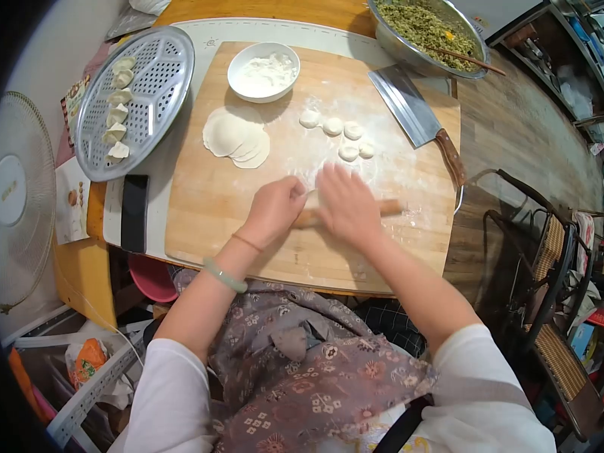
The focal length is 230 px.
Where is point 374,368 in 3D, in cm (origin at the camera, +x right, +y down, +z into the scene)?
(7.5, 16.0, 21.5)

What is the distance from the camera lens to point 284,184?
0.35 m

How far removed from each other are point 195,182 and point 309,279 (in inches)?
11.17

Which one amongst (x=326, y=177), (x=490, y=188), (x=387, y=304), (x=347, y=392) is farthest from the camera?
(x=490, y=188)

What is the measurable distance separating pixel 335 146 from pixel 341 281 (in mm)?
254

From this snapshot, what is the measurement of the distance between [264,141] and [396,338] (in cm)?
46.5

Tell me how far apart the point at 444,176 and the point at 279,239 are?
365 mm

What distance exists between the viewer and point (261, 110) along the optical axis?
39.7cm

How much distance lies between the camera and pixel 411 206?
0.42 metres

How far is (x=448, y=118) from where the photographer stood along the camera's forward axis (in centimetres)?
42.2

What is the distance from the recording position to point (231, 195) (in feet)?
1.33

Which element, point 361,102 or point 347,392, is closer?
point 347,392

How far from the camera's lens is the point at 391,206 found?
39.6 cm

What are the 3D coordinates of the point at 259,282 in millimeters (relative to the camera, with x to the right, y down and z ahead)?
(-82, 106, 431)

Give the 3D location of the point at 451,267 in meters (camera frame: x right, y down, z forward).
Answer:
(0.779, 0.223, 1.031)

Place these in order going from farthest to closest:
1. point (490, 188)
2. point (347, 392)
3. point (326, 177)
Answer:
1. point (490, 188)
2. point (326, 177)
3. point (347, 392)

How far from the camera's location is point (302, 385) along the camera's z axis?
201mm

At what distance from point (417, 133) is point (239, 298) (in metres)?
0.49

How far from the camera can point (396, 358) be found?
213mm

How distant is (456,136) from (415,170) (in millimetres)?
159

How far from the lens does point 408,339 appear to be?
1.345ft

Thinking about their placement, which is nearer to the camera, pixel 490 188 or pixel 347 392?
pixel 347 392

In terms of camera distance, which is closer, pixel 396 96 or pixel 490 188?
pixel 396 96
